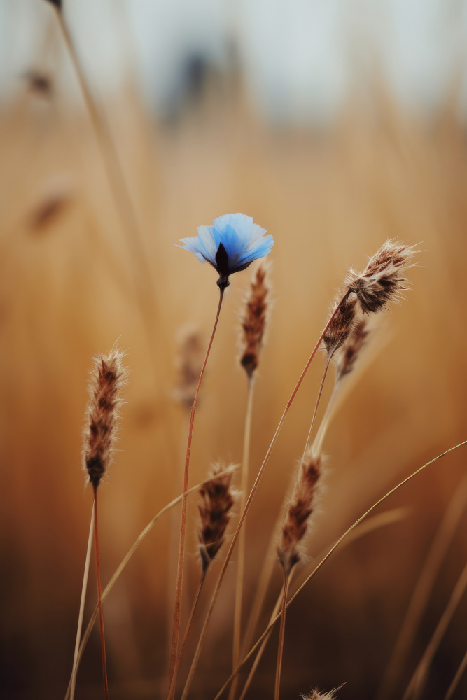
<question>From this vantage point, how far off is the dark flower center near <222, 267>? In metres, please.</question>
<answer>0.167 m, roughly.</answer>
<question>In terms of distance to the camera, which is greater: pixel <232, 223> or pixel <347, 360>?</question>
<answer>Pixel <347, 360> sits farther back.</answer>
<question>Has the dried seed pod near <102, 414> got more than 0.1 m of space between it and the camera?</question>
<answer>Yes</answer>
<question>Where along the depth axis is the slender flower stem near <183, 512>, counting from the camera? In metres, please.</question>
<answer>It's 0.170 m away.</answer>
<question>Please report the distance between the lens and pixel <214, 252>. In metres, please.</question>
<answer>It's 0.171 m away.</answer>
<question>what depth is pixel <107, 365> at
In metres, please.</question>
<answer>It's about 0.169 m away.</answer>
